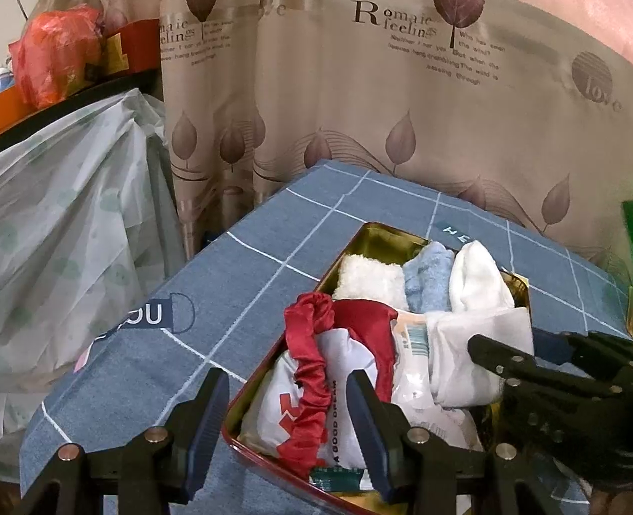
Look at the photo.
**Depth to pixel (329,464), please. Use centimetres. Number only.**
13.3

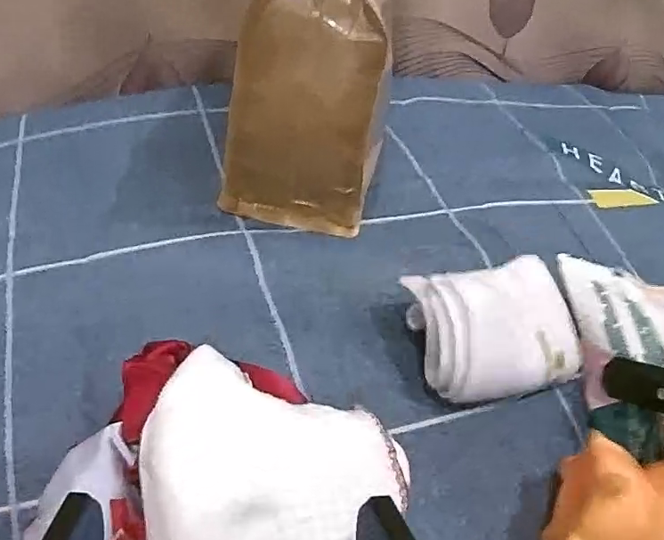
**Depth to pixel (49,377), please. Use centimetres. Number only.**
20.8

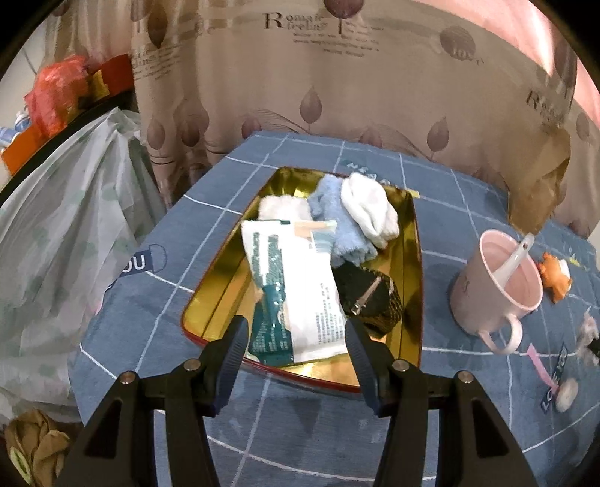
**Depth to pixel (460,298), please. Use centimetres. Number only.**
18.6

